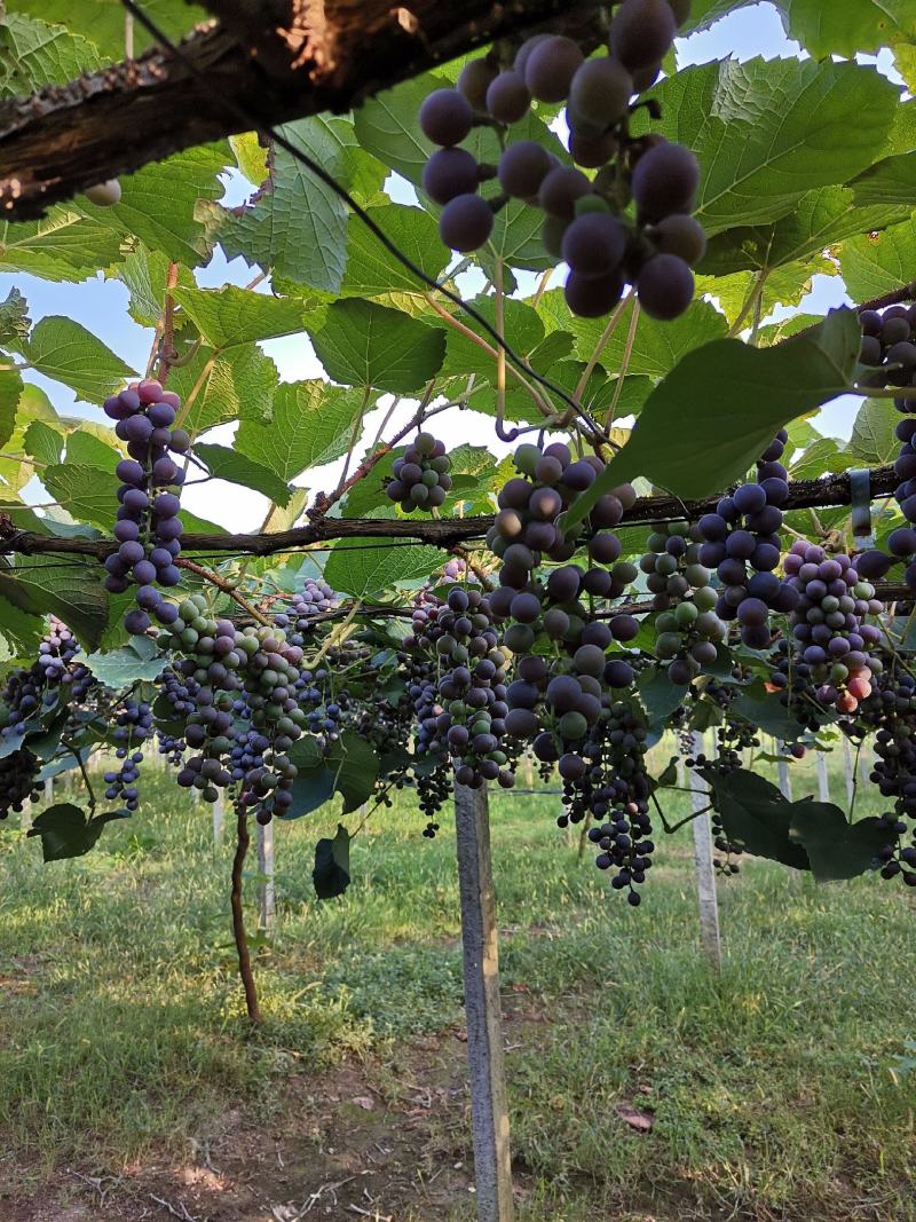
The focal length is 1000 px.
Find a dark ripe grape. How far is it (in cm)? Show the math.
Pixel: (664, 181)
Endpoints: (647, 220), (681, 144)
Apparent span = √((681 - 647)² + (220 - 144)²) = 83 px
Real span ≈ 2.3 cm
Depth = focal length · real span / apparent span = 1000 · 2.3 / 83 = 27.7 cm
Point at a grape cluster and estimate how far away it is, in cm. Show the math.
Pixel: (147, 502)
Endpoints: (144, 631), (147, 379)
Apparent span = √((147 - 144)² + (631 - 379)²) = 252 px
Real span ≈ 16.4 cm
Depth = focal length · real span / apparent span = 1000 · 16.4 / 252 = 65.1 cm
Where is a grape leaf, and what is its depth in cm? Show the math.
Pixel: (728, 409)
Endpoints: (567, 514), (858, 329)
Apparent span = √((858 - 567)² + (514 - 329)²) = 345 px
Real span ≈ 11.4 cm
Depth = focal length · real span / apparent span = 1000 · 11.4 / 345 = 33.0 cm
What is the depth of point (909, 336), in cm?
52.4
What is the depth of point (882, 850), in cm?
95.5
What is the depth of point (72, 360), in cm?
86.3
